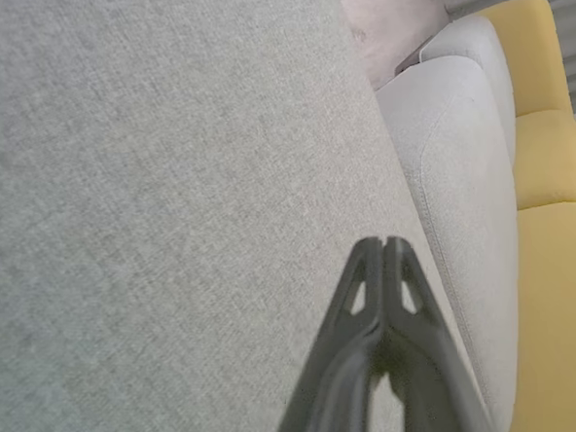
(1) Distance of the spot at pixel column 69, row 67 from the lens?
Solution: 6.1 in
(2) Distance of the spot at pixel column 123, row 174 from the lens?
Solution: 6.4 in
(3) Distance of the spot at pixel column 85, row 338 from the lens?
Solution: 6.0 in
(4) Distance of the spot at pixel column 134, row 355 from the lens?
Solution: 6.2 in
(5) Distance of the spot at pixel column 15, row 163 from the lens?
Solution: 5.7 in
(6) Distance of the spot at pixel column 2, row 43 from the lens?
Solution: 5.6 in
